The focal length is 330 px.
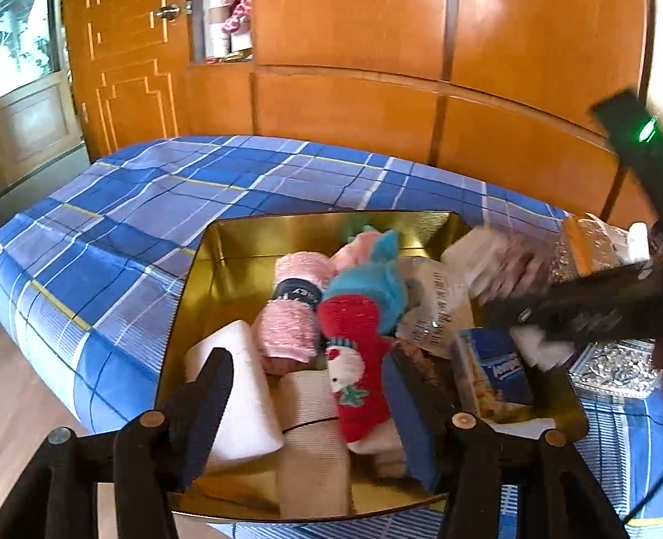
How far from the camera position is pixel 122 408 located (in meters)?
0.218

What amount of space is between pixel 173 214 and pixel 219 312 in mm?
209

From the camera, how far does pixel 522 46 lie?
1.280 feet

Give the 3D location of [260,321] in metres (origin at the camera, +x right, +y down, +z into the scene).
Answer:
(-0.052, 0.038, 0.240)

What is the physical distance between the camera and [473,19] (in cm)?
39.6

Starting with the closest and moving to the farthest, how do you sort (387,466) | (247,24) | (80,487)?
1. (80,487)
2. (387,466)
3. (247,24)

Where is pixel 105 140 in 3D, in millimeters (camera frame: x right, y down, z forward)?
(-1181, -687, 1357)

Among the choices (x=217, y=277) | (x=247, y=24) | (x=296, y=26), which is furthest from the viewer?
(x=247, y=24)

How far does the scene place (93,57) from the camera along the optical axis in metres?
1.045

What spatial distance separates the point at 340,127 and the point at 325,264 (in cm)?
42.1

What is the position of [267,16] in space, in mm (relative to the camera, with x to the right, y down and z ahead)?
(-117, -502, 507)

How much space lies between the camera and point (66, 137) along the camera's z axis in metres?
2.331

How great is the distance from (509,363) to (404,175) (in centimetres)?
38.9

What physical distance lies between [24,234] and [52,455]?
22.51 inches

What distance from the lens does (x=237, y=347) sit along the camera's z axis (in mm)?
209

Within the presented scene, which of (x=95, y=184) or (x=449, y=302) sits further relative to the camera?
(x=95, y=184)

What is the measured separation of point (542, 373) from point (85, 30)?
1980mm

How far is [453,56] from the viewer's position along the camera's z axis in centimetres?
45.1

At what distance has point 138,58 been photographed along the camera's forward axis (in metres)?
1.012

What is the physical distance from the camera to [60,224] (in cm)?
40.0

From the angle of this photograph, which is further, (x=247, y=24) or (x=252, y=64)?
(x=247, y=24)

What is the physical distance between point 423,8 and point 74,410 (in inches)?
29.32

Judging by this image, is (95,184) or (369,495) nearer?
(369,495)
